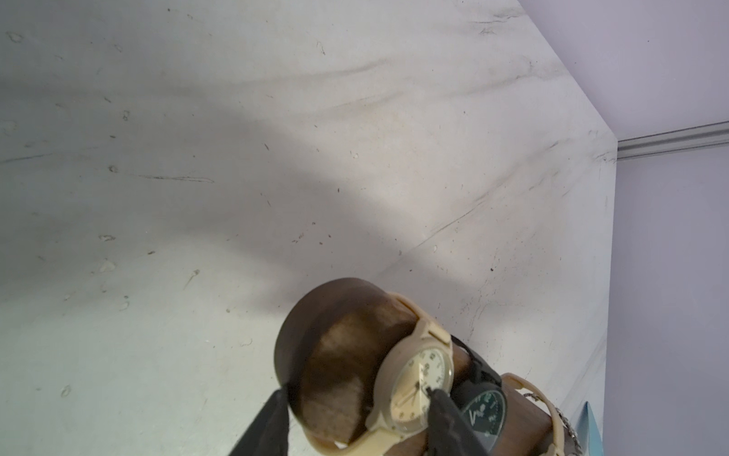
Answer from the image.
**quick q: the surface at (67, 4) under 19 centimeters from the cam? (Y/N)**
Y.

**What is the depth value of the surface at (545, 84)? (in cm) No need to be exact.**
40 centimeters.

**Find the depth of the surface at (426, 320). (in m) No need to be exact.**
0.10 meters.

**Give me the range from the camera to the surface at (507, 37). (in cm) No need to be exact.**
33 centimeters.

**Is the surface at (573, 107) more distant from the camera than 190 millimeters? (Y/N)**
Y.

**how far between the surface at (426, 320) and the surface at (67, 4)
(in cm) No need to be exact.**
17 centimeters.

